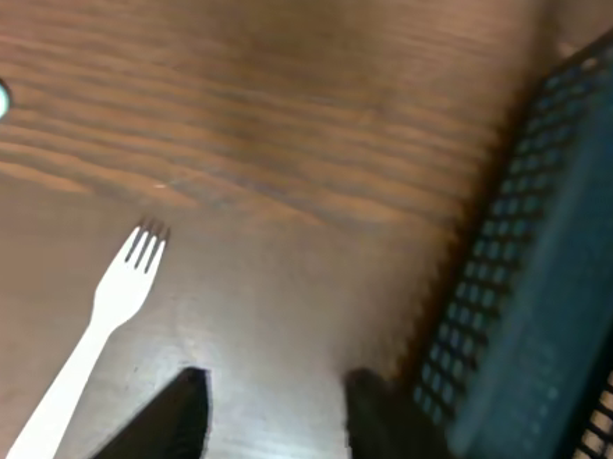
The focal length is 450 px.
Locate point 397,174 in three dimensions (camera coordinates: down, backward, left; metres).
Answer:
(-0.032, -0.271, -0.053)

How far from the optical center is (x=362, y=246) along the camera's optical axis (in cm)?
26.9

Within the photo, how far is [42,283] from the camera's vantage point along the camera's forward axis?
0.794ft

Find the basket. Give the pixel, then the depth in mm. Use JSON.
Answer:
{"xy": [574, 259], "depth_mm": 280}

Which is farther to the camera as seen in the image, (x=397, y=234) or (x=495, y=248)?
(x=397, y=234)

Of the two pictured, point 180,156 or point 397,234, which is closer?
point 180,156

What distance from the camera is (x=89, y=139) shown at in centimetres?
24.4

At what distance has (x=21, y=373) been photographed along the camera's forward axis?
0.793ft

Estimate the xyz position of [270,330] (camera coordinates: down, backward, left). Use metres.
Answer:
(0.059, -0.262, 0.021)

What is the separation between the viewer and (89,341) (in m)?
0.246

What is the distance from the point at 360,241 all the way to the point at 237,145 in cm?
9.0

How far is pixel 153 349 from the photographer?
0.829 feet

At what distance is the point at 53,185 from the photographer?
0.241 m

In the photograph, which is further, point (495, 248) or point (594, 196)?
point (594, 196)

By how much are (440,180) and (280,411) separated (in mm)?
166

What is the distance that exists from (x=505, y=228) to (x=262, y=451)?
0.186 metres

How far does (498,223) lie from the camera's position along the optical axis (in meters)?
0.257

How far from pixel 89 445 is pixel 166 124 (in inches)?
7.47
